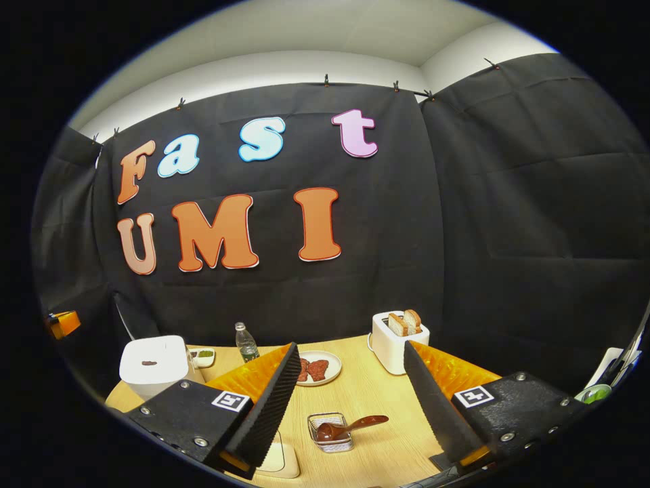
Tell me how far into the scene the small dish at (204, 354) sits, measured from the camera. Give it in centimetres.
Roughly 68 cm.
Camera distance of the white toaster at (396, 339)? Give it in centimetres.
Approximately 49 cm.
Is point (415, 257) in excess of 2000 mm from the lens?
Nope
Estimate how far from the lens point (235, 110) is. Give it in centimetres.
Its depth is about 75 cm.
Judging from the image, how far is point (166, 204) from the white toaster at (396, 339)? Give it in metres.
Looks like 1.01 m.
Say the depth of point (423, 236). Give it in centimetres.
It's 86 cm away.
